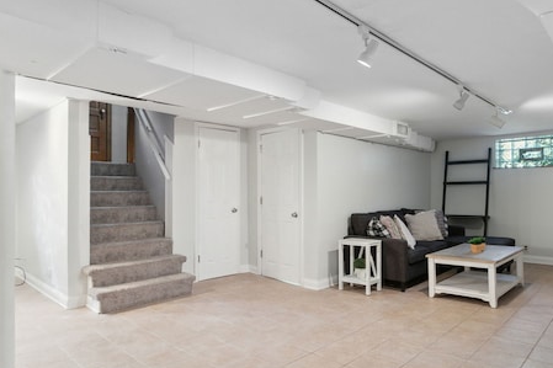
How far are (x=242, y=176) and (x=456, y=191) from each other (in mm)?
4293

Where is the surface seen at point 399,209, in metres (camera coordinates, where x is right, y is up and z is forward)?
(2.07, -0.44, 6.16)

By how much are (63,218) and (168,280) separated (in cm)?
125

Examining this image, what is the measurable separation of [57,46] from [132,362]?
2.11 meters

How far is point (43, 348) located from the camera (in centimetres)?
301

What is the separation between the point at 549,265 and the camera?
584cm

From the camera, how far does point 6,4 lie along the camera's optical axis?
1.85 metres

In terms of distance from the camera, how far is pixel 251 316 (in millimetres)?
3625

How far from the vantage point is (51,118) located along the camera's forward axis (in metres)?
4.49

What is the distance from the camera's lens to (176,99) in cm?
334

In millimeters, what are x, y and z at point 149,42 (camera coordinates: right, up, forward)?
(-755, 849, 2345)

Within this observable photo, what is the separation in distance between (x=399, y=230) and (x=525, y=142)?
10.7 feet

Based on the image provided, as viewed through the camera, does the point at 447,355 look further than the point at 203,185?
No

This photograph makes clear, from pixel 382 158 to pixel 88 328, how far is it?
4.59 m

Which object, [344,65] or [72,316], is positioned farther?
[72,316]

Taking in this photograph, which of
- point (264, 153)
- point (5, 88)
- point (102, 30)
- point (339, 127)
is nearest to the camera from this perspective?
point (102, 30)

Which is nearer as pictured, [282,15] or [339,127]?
[282,15]

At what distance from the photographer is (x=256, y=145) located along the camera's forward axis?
18.0 feet

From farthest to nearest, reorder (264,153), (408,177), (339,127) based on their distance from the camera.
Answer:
(408,177)
(264,153)
(339,127)

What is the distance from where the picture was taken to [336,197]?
5.04 m

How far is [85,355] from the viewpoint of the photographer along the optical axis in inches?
113

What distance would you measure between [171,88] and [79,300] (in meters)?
2.53

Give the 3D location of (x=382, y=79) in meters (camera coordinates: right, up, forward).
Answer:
(0.98, 0.96, 3.41)
